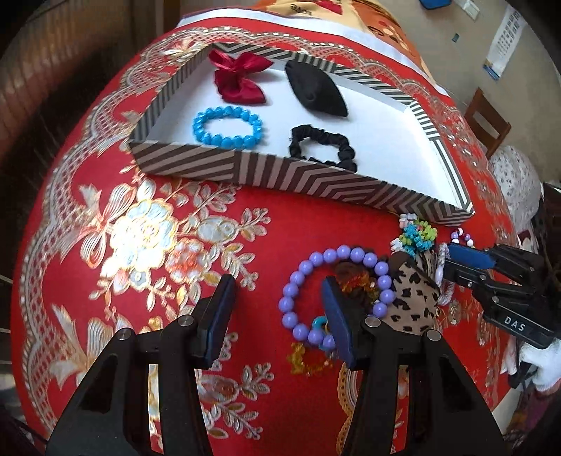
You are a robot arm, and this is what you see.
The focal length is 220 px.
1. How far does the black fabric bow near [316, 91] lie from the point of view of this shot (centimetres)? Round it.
19
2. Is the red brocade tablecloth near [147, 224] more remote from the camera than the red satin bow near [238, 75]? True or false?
false
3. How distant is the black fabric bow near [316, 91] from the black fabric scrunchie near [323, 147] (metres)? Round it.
0.07
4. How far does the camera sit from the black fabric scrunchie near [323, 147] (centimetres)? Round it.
19
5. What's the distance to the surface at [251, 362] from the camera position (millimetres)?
112
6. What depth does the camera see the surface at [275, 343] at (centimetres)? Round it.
12
